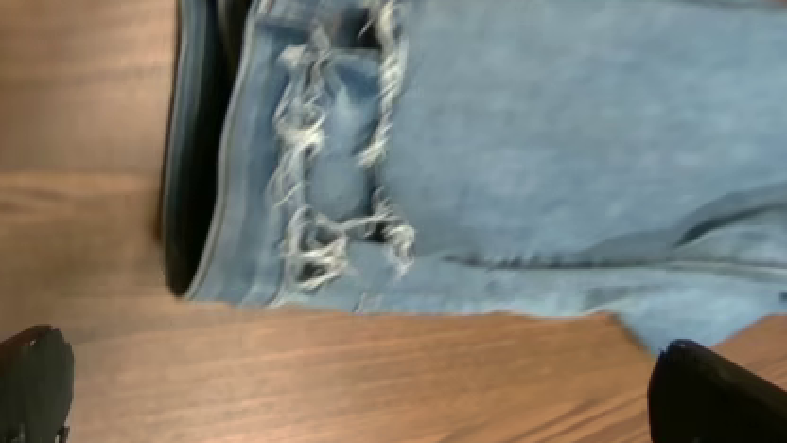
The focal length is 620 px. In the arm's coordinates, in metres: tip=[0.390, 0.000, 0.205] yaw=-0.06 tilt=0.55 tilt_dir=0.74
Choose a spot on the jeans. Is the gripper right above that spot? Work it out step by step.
Jeans: at (553, 125)
Spot straight below the gripper: (184, 184)
Error right in the picture ~ 0.214 m
Error up in the picture ~ 0.027 m
Picture right, in the arm's axes = (cos(yaw), sin(yaw)) = (cos(-0.06), sin(-0.06)) = (0.998, -0.060)
Picture up, in the arm's axes = (-sin(yaw), cos(yaw)) = (0.060, 0.998)
Move = error right * picture right + error up * picture up = 0.214 * (0.998, -0.060) + 0.027 * (0.060, 0.998) = (0.215, 0.014) m
Goal = tip + move = (0.390, 0.000) + (0.215, 0.014) = (0.605, 0.014) m
Length of the move = sqrt(0.215**2 + 0.014**2) = 0.215 m
Lined up (within 0.02 m)? 0.215 >= 0.02, so no
